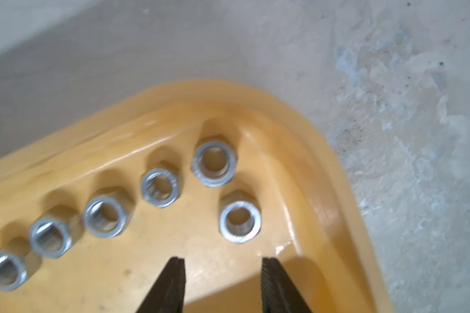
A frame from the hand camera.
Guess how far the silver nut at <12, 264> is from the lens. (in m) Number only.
0.146

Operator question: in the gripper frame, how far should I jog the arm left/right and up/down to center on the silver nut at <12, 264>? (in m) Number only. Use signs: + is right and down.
-0.131, 0.042

